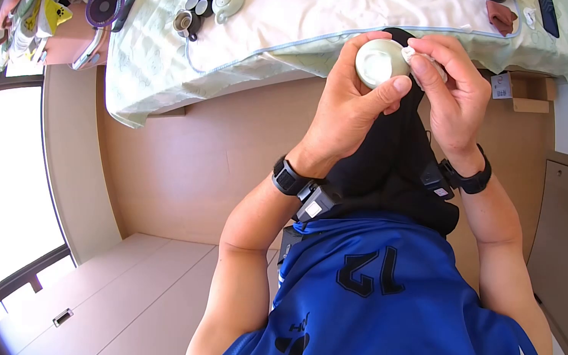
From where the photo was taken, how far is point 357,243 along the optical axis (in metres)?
0.342

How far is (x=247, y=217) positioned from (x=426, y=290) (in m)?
0.276

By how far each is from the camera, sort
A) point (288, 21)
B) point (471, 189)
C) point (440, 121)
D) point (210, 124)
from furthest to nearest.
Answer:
point (210, 124), point (288, 21), point (471, 189), point (440, 121)

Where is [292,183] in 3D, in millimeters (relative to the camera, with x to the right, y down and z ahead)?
(11, 7, 286)

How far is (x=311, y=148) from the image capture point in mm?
260

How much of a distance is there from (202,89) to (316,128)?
55.4 cm

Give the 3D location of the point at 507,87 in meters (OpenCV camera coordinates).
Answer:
(0.943, -0.379, 0.602)

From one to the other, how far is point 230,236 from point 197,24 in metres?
0.543

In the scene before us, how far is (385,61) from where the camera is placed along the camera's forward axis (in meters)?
0.193

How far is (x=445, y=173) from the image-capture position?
257 mm

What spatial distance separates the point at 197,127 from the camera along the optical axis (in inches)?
47.47

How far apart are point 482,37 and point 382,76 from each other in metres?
0.454

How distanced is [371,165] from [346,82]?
21.7 centimetres

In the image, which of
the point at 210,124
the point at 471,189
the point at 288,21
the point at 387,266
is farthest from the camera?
the point at 210,124

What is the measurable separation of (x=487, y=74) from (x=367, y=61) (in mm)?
1075

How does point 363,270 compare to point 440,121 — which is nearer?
point 440,121

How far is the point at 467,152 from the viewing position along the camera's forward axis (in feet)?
0.669

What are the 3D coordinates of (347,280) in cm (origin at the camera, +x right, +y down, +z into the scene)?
(7.7, 13.4, 27.4)

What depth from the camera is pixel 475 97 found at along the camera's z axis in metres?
0.161

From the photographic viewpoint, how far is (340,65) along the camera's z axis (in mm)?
227

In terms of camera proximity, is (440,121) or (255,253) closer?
(440,121)

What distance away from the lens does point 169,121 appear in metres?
1.278

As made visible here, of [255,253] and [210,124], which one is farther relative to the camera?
[210,124]
